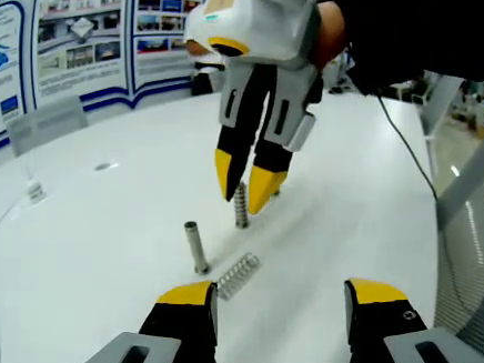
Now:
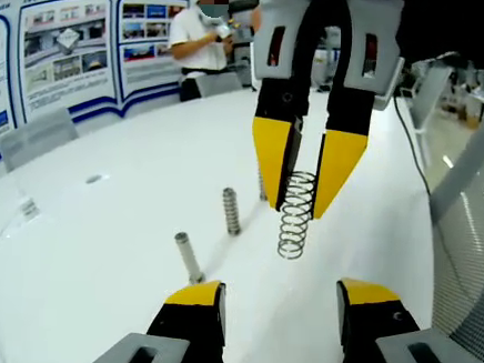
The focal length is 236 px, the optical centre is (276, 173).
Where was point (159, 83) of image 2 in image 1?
[171, 77]
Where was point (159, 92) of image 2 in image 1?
[171, 86]
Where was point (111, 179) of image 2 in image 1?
[120, 167]
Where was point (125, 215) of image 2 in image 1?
[134, 203]
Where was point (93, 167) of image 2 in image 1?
[103, 154]
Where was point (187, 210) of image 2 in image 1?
[195, 201]
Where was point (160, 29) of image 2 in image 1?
[175, 23]
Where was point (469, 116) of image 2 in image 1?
[478, 125]
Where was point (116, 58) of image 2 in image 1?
[129, 49]
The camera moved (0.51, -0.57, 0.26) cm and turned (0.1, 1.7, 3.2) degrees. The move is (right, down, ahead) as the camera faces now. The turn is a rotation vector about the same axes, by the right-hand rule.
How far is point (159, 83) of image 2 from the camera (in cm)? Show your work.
Same point in image 1: (171, 77)
Lens distortion: too large to triangulate
Depth ≈ 212.6 cm
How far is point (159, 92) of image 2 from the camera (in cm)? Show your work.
Same point in image 1: (171, 86)
Lens distortion: too large to triangulate
Depth ≈ 215.7 cm
